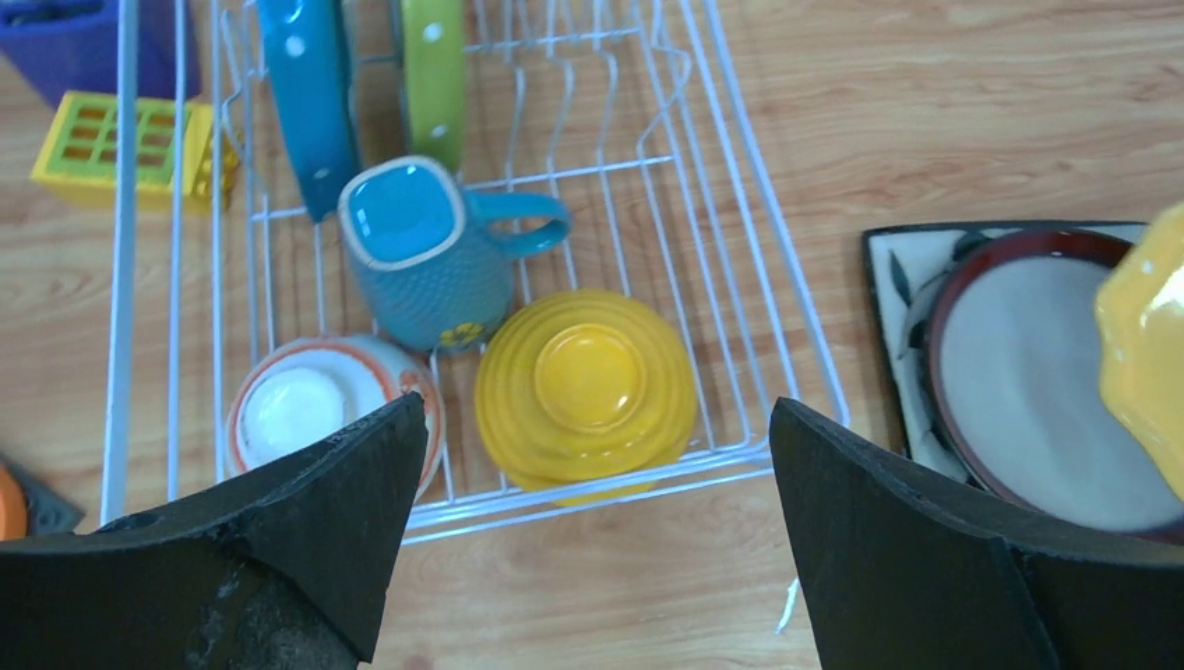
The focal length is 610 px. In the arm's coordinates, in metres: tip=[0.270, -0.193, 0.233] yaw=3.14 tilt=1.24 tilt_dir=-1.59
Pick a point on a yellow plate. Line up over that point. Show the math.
Yellow plate: at (1141, 293)
Going straight down, the gripper lands at: (581, 487)
Error right in the image ≈ 0.272 m
Error up in the image ≈ 0.088 m
Image right, in the arm's axes = (cos(yaw), sin(yaw)) = (cos(3.14), sin(3.14)) = (-1.000, 0.002)
Image up, in the arm's axes = (-sin(yaw), cos(yaw)) = (-0.002, -1.000)
Move = error right * image right + error up * image up = 0.272 * (-1.000, 0.002) + 0.088 * (-0.002, -1.000) = (-0.272, -0.087) m
Goal = tip + move = (0.270, -0.193) + (-0.272, -0.087) = (-0.002, -0.280) m
Distance to move = sqrt((-0.272)^2 + (-0.087)^2) = 0.286 m
Lined up to begin with (within 0.02 m)? 0.286 >= 0.02, so no
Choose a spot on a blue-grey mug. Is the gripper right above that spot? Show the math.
Blue-grey mug: at (433, 257)
Going straight down, the gripper lands at: (581, 487)
Error right in the image ≈ -0.066 m
Error up in the image ≈ 0.084 m
Image right, in the arm's axes = (cos(yaw), sin(yaw)) = (cos(3.14), sin(3.14)) = (-1.000, 0.002)
Image up, in the arm's axes = (-sin(yaw), cos(yaw)) = (-0.002, -1.000)
Move = error right * image right + error up * image up = -0.066 * (-1.000, 0.002) + 0.084 * (-0.002, -1.000) = (0.066, -0.084) m
Goal = tip + move = (0.270, -0.193) + (0.066, -0.084) = (0.336, -0.277) m
Distance to move = sqrt(0.066^2 + (-0.084)^2) = 0.107 m
Lined up (within 0.02 m)? 0.107 >= 0.02, so no
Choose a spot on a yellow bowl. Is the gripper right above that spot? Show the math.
Yellow bowl: at (585, 380)
Going straight down, the gripper lands at: (581, 487)
Error right in the image ≈ 0.001 m
Error up in the image ≈ 0.048 m
Image right, in the arm's axes = (cos(yaw), sin(yaw)) = (cos(3.14), sin(3.14)) = (-1.000, 0.002)
Image up, in the arm's axes = (-sin(yaw), cos(yaw)) = (-0.002, -1.000)
Move = error right * image right + error up * image up = 0.001 * (-1.000, 0.002) + 0.048 * (-0.002, -1.000) = (-0.001, -0.048) m
Goal = tip + move = (0.270, -0.193) + (-0.001, -0.048) = (0.269, -0.241) m
Distance to move = sqrt((-0.001)^2 + (-0.048)^2) = 0.048 m
Lined up (within 0.02 m)? 0.048 >= 0.02, so no
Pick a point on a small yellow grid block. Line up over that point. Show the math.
Small yellow grid block: at (76, 159)
Going straight down, the gripper lands at: (581, 487)
Error right in the image ≈ -0.313 m
Error up in the image ≈ 0.192 m
Image right, in the arm's axes = (cos(yaw), sin(yaw)) = (cos(3.14), sin(3.14)) = (-1.000, 0.002)
Image up, in the arm's axes = (-sin(yaw), cos(yaw)) = (-0.002, -1.000)
Move = error right * image right + error up * image up = -0.313 * (-1.000, 0.002) + 0.192 * (-0.002, -1.000) = (0.313, -0.193) m
Goal = tip + move = (0.270, -0.193) + (0.313, -0.193) = (0.583, -0.386) m
Distance to move = sqrt(0.313^2 + (-0.193)^2) = 0.368 m
Lined up to begin with (within 0.02 m)? 0.368 >= 0.02, so no
